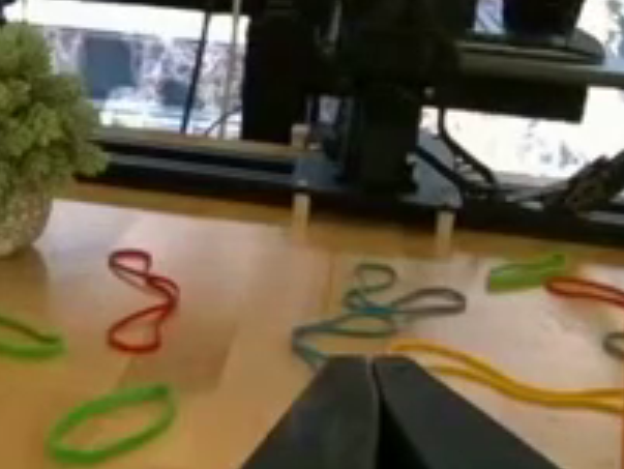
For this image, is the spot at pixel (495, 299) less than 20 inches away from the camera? nope
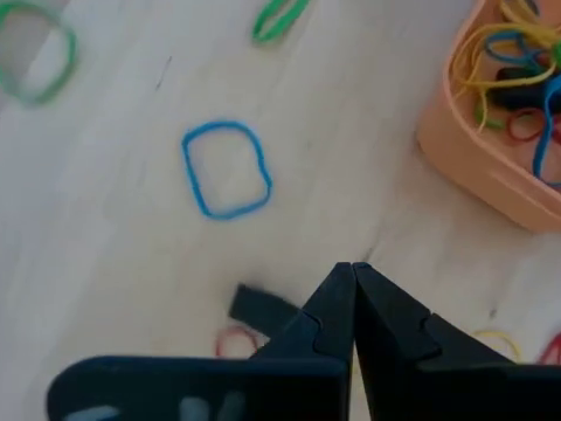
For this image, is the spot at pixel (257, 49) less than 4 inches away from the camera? nope
